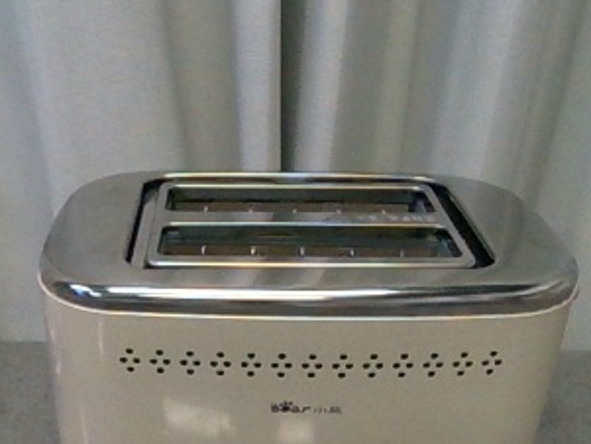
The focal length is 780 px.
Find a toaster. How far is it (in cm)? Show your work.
Location: (301, 362)
Edges: (53, 373), (552, 373)
Size in the image = 552 - 53 = 499 px
Real size ~ 23.0 cm
Distance from the camera = focal length * real size / size in the image = 780 * 23.0 / 499 = 36.0 cm
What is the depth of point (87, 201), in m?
0.41
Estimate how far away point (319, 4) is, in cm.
52.4
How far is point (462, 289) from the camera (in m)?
0.33
